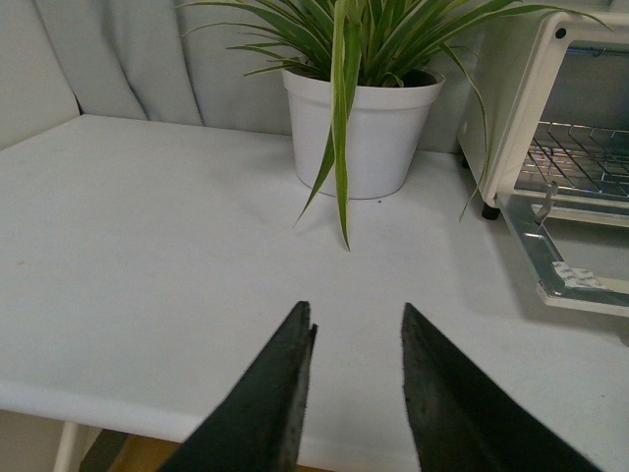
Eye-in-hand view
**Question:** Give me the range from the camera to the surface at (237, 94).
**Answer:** ~0.603 m

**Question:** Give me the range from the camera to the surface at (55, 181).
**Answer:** ~0.468 m

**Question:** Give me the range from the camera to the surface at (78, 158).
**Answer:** ~0.526 m

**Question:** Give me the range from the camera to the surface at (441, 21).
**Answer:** ~0.395 m

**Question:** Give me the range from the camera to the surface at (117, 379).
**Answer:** ~0.249 m

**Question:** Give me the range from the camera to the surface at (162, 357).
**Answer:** ~0.265 m

